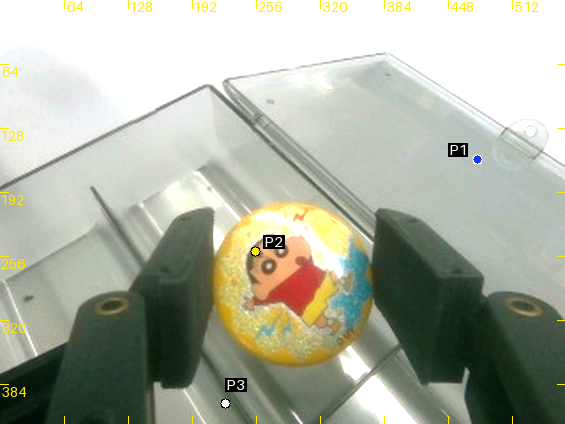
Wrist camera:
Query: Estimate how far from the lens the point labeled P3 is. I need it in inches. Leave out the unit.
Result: 5
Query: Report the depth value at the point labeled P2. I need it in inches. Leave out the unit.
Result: 3
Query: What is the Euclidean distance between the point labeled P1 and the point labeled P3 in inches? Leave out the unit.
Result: 6
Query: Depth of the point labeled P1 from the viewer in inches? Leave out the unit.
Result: 8
